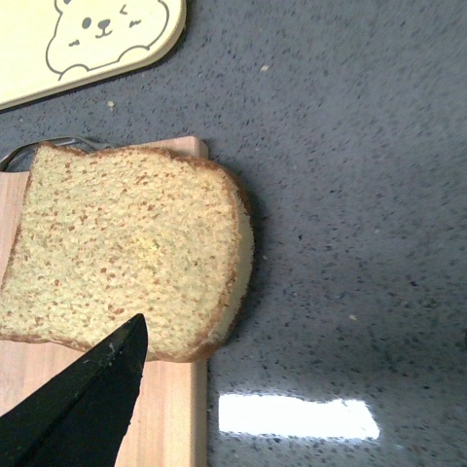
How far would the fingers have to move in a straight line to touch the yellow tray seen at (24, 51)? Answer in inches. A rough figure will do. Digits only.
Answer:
13
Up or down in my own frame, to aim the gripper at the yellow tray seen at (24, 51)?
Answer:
up
